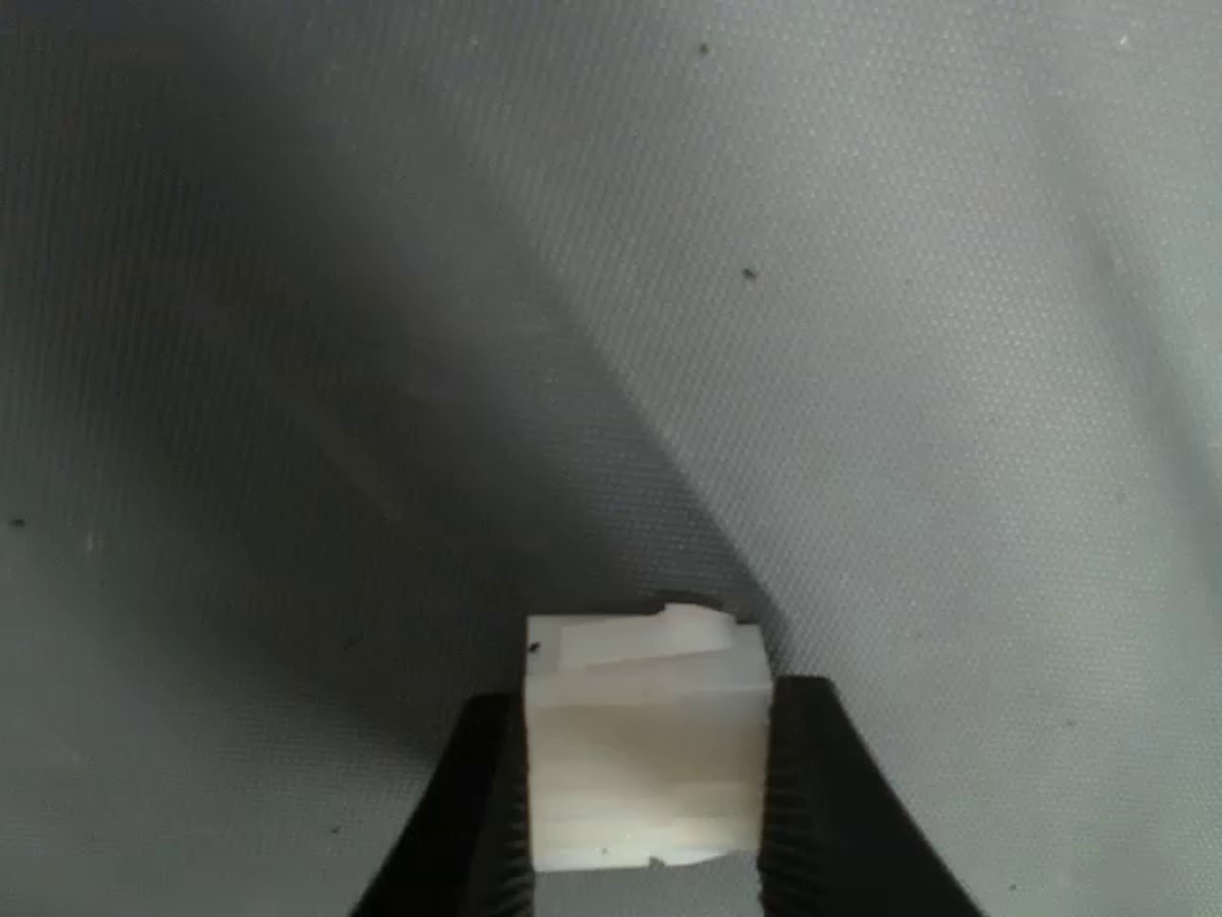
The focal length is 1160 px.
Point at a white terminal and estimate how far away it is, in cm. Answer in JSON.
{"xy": [646, 707], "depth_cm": 10.7}
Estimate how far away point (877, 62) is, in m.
0.090
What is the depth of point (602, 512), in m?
0.108
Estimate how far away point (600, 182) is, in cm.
9.3
